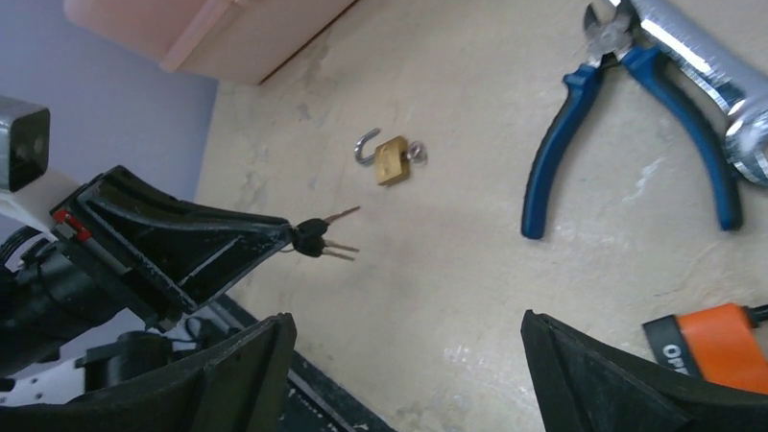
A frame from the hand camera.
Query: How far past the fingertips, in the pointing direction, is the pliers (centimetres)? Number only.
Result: 15.6
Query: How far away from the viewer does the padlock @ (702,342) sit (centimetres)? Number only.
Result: 19.2
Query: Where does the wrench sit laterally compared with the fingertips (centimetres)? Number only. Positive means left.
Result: -16.9
